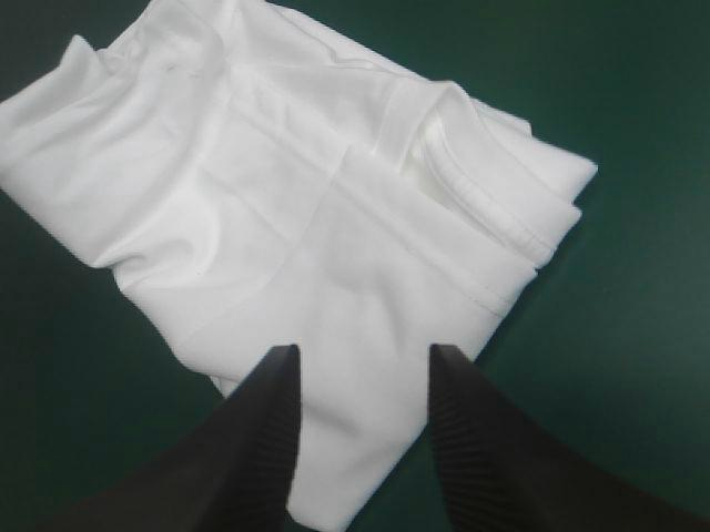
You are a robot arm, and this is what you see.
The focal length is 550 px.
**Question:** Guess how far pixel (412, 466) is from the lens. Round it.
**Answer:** about 22 cm

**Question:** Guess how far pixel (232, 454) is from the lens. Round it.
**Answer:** about 8 cm

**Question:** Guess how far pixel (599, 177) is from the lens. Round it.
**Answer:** about 21 cm

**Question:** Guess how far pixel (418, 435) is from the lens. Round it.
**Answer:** about 22 cm

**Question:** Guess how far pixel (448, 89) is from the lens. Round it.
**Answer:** about 23 cm

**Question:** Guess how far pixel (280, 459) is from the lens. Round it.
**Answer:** about 10 cm

